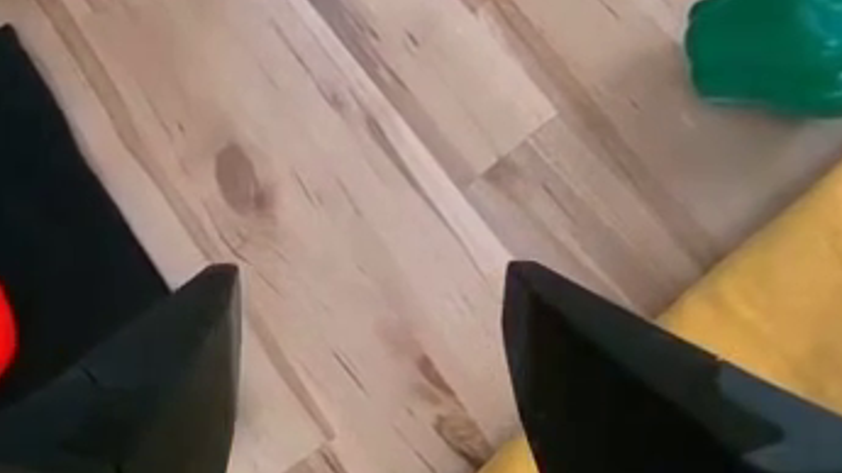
(1) If the green pepper seen at (794, 37) slid straight toward the gripper, which way would it move across this image, left or right?
Solution: Left.
(2) Suppose a grasp at the current spot misses the green pepper seen at (794, 37). Seen from the camera, which side of the green pepper seen at (794, 37) did the empty grasp land on, right or left?
Solution: Left.
